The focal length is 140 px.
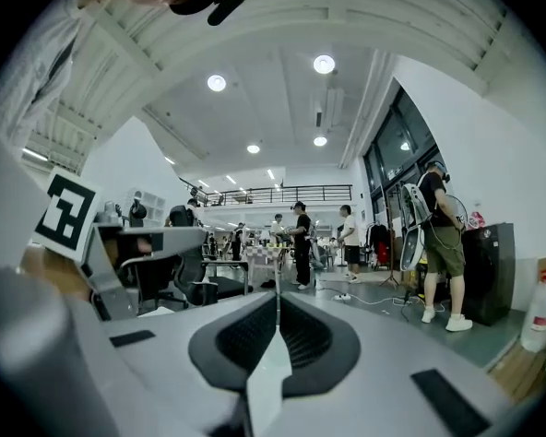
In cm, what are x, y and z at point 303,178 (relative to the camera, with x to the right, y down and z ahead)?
(153.0, -201.0, 672.1)

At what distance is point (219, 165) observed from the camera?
717.8 centimetres

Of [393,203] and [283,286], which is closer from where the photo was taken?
[283,286]

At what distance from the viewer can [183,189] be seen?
4.128 metres

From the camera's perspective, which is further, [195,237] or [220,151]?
[220,151]

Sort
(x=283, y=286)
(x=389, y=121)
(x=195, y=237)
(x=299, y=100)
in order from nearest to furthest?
(x=195, y=237), (x=283, y=286), (x=389, y=121), (x=299, y=100)

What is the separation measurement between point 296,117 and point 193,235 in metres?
6.230

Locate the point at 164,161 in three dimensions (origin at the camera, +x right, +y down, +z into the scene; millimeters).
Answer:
(-3144, -1663, 3349)

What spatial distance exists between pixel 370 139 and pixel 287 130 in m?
3.377

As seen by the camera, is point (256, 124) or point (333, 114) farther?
point (256, 124)

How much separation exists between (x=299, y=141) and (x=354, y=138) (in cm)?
246.3

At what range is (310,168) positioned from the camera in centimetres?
677.9

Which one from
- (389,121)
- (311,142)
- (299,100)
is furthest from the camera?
(311,142)

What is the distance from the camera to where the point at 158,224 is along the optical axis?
313.3 centimetres

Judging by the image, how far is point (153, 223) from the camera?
300.5cm

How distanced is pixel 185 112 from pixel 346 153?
685.0cm

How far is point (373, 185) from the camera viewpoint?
4724 millimetres

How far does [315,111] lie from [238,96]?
2.675 meters

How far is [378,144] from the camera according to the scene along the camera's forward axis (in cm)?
401.0

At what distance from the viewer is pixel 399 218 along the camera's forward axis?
3.024m

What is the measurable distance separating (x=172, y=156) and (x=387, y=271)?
10722 millimetres

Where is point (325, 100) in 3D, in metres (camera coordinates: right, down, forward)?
(1.650, -3.886, 3.605)

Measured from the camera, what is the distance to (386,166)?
146.32 inches
